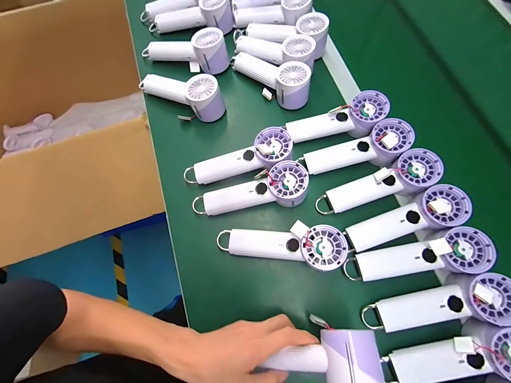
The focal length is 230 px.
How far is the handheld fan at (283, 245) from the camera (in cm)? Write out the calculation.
Opposite edges: (219, 232), (347, 255)
Real span ≈ 20.3 cm
Span in pixels = √((347 - 219)² + (255 - 232)²) = 130 px
Distance = focal length · real span / span in pixels = 230 · 20.3 / 130 = 35.9 cm
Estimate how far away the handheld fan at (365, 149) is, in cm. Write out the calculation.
Opposite edges: (309, 174), (413, 129)
Real span ≈ 19.8 cm
Span in pixels = √((413 - 309)² + (174 - 129)²) = 113 px
Distance = focal length · real span / span in pixels = 230 · 19.8 / 113 = 40.3 cm
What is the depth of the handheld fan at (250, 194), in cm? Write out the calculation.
Opposite edges: (193, 200), (307, 188)
Real span ≈ 19.2 cm
Span in pixels = √((307 - 193)² + (200 - 188)²) = 115 px
Distance = focal length · real span / span in pixels = 230 · 19.2 / 115 = 38.4 cm
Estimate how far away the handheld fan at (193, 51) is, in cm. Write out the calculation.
Opposite edges: (141, 55), (223, 34)
Real span ≈ 17.7 cm
Span in pixels = √((223 - 141)² + (55 - 34)²) = 85 px
Distance = focal length · real span / span in pixels = 230 · 17.7 / 85 = 47.9 cm
